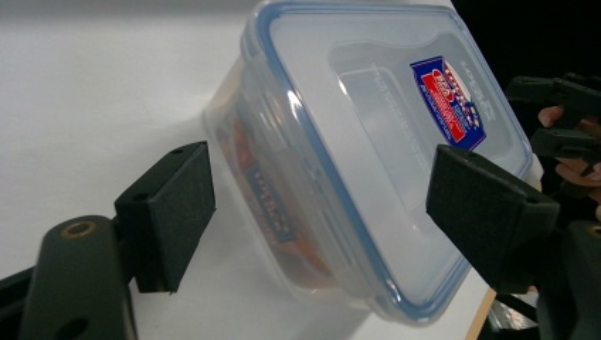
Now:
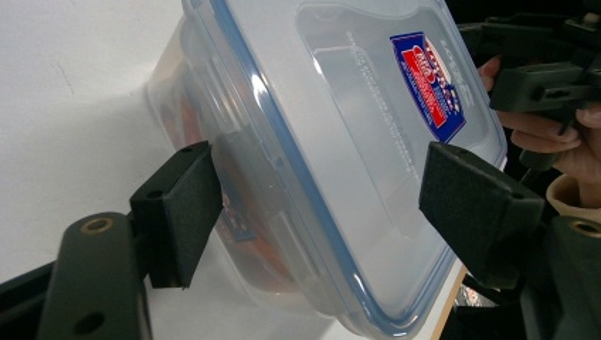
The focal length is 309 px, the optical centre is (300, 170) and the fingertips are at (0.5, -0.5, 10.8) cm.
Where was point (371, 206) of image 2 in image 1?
[396, 211]
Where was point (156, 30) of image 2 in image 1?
[212, 66]
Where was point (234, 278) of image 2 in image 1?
[276, 276]
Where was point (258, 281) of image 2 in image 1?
[298, 278]
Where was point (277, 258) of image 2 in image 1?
[315, 255]
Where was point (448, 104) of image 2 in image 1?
[468, 120]
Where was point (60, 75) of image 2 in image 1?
[139, 107]
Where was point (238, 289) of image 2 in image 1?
[280, 286]
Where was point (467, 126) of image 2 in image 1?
[487, 140]
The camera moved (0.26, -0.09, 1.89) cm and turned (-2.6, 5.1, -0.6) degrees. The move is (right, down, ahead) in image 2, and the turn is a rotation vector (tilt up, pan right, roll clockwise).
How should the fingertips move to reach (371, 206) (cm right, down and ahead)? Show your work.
In image 1: (396, 211)
Lens distortion: small
With the camera's turn undone = (396, 211) rotated by (2.6, -5.1, 0.6) degrees = (366, 197)
Disparity in y = 197 - 206 = -9 px, too small to triangulate
Depth ~ 10.1 cm
Right of the camera = (x - centre x) * depth / focal length = (371 - 300) * 10.1 / 309 = 2.3 cm
Down from the camera = (y - centre y) * depth / focal length = (206 - 170) * 10.1 / 309 = 1.2 cm
From the fingertips = (right, down, depth) - fingertips = (2.3, 1.2, 10.1) - (0.5, -0.5, 10.8) = (1.8, 1.7, -0.7) cm
Would closing now pinch that exact spot? maybe
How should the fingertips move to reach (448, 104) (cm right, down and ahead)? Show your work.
In image 1: (468, 120)
Lens distortion: small, but the parallax is too slight for a reliable depth
Depth ~ 15.0 cm
Right of the camera = (x - centre x) * depth / focal length = (448 - 300) * 15.0 / 309 = 7.2 cm
Down from the camera = (y - centre y) * depth / focal length = (104 - 170) * 15.0 / 309 = -3.2 cm
From the fingertips = (right, down, depth) - fingertips = (7.2, -3.2, 15.0) - (0.5, -0.5, 10.8) = (6.7, -2.7, 4.2) cm
Would closing now pinch that exact spot? no
